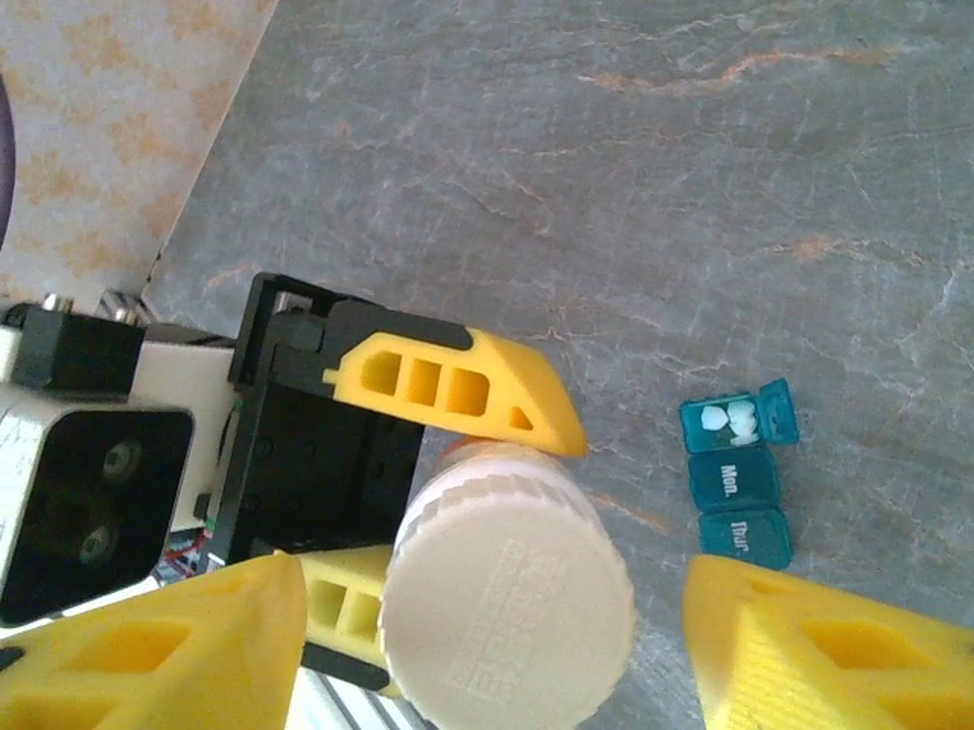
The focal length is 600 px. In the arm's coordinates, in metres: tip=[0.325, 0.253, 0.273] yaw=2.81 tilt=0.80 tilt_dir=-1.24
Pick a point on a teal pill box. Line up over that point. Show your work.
Teal pill box: pixel (738, 475)
Going straight down, the gripper lands at: (495, 583)
Error right in the picture: about -0.005 m, after correcting for the viewing angle (in raw pixels, the point is right of the landing spot)
Error up in the picture: about 0.008 m
Picture right, in the arm's axes = (cos(yaw), sin(yaw)) = (cos(2.81), sin(2.81)) = (-0.946, 0.326)
Picture up, in the arm's axes = (-sin(yaw), cos(yaw)) = (-0.326, -0.946)
Move = error right * picture right + error up * picture up = -0.005 * (-0.946, 0.326) + 0.008 * (-0.326, -0.946) = (0.002, -0.009) m
New position = tip + move = (0.325, 0.253) + (0.002, -0.009) = (0.327, 0.244) m
Length of the move = sqrt(0.002^2 + (-0.009)^2) = 0.009 m
Lined up to begin with (within 0.02 m)? 0.009 < 0.02, so yes
